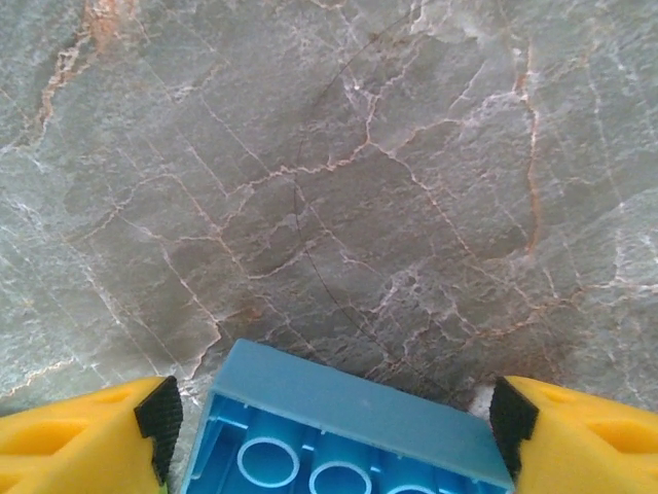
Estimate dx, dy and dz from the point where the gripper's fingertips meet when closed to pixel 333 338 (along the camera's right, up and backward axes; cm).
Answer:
(0.0, 1.2, -0.6)

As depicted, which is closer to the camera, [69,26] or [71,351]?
[69,26]

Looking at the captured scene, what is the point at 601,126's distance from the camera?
3.19 inches

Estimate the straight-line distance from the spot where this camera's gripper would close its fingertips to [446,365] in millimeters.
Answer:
29

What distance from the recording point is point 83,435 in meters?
0.06

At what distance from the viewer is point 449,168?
8.6 cm

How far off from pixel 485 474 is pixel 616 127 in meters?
0.08

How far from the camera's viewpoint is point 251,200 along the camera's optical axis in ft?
0.30

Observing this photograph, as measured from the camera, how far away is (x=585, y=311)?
92 mm

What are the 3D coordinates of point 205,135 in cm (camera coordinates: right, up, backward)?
(-2.8, 2.4, -8.7)

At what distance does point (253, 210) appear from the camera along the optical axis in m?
0.09

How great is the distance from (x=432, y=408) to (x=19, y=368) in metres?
0.11

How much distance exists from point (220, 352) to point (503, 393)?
68 mm

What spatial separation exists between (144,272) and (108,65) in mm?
47

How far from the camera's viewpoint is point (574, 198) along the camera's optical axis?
0.09m

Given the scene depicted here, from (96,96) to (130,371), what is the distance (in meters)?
0.07

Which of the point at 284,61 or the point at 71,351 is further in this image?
the point at 71,351

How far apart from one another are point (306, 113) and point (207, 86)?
22mm

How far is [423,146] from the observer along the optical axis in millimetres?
85

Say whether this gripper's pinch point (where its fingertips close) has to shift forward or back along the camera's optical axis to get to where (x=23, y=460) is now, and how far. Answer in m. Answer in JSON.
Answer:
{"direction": "back", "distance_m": 0.035}

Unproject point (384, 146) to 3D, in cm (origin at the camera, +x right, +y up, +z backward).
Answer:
(1.1, 2.1, -8.5)

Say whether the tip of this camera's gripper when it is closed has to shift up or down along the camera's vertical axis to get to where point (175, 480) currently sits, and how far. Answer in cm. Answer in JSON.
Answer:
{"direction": "down", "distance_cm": 3.3}

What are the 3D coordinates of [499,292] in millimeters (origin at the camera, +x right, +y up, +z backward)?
(38, -11, -93)

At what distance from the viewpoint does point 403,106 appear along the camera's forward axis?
0.08 m
